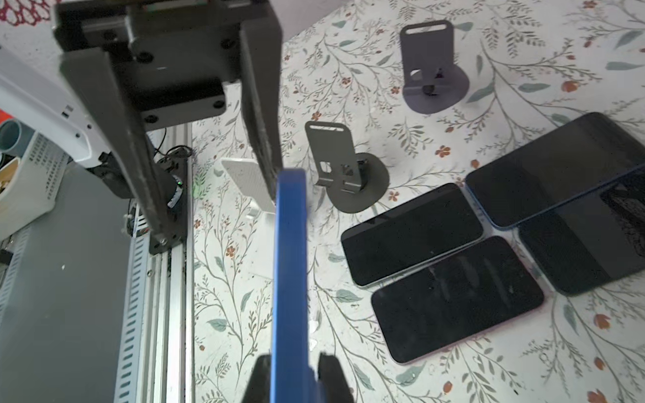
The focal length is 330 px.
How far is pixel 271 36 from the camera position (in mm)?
153

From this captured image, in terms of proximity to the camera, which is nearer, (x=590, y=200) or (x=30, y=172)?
(x=590, y=200)

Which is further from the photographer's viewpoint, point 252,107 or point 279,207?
point 252,107

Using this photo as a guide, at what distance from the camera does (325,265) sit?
408 mm

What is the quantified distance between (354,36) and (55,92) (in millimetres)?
463

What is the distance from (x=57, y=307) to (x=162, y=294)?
0.250 meters

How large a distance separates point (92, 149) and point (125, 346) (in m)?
0.266

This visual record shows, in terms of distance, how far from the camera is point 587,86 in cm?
38.5

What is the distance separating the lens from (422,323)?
33.4cm

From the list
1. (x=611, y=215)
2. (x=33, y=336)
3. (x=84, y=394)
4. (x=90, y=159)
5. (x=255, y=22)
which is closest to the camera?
(x=255, y=22)

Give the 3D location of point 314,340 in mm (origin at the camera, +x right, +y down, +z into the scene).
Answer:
(-11, 143, 373)

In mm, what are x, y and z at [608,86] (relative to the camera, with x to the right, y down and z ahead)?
(308, -118, 377)

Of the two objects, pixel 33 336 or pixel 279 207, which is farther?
pixel 33 336

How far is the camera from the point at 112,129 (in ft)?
0.434

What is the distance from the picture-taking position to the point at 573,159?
0.349 meters

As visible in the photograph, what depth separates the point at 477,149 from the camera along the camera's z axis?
1.318 feet

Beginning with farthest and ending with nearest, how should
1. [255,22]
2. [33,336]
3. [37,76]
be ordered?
[33,336] > [37,76] > [255,22]

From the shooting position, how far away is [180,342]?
43.5 centimetres

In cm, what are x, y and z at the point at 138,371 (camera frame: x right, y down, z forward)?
(-25.0, 21.5, 43.8)

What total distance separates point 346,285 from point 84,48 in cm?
32.3

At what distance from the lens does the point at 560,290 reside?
308 mm

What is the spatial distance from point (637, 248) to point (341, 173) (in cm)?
26.8

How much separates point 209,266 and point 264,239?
99 millimetres
